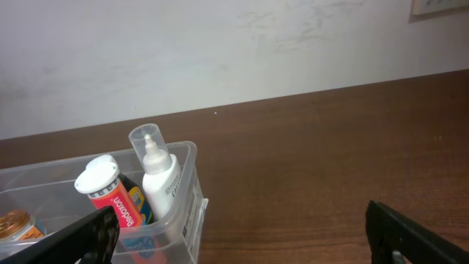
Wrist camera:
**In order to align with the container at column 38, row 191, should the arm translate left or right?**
That's left.

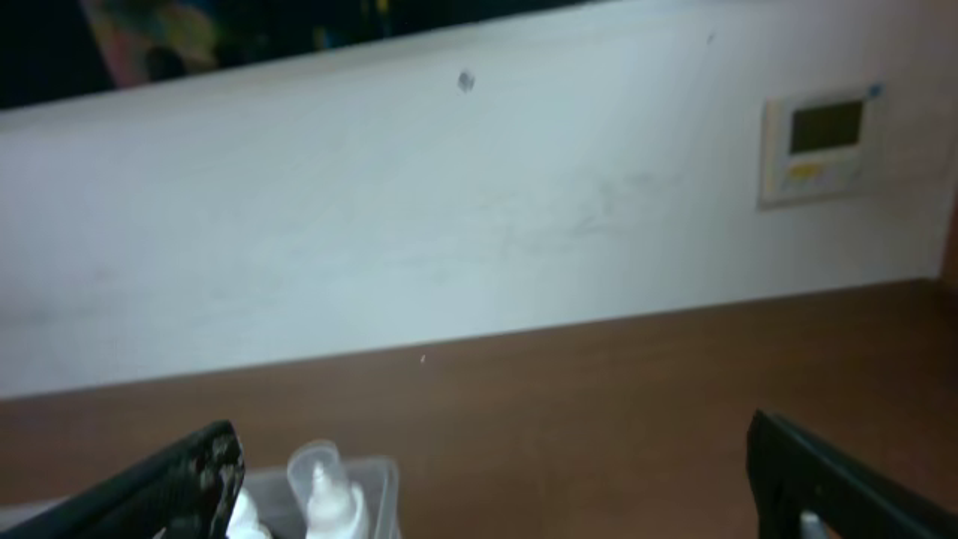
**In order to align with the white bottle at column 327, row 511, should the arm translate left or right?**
That's left.

